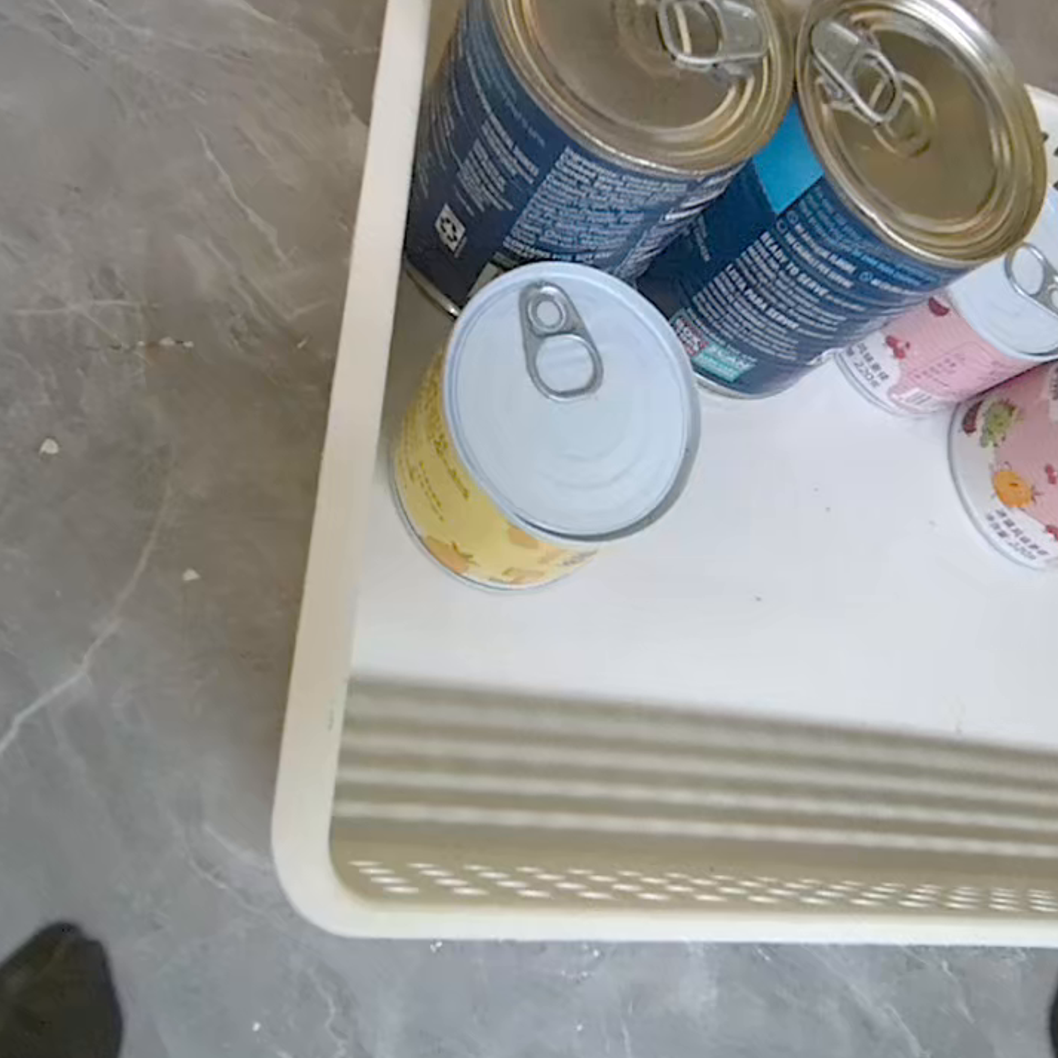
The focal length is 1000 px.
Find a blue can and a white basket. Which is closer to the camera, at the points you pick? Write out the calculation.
Blue can: pixel (606, 92), depth ≈ 24.2 cm
White basket: pixel (803, 729), depth ≈ 33.4 cm
Depths: 24.2 < 33.4
Closer: blue can
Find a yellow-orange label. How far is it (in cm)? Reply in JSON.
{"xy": [487, 549], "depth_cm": 27.6}
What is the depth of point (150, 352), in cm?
29.1
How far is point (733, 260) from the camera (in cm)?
30.2
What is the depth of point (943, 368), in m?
0.36
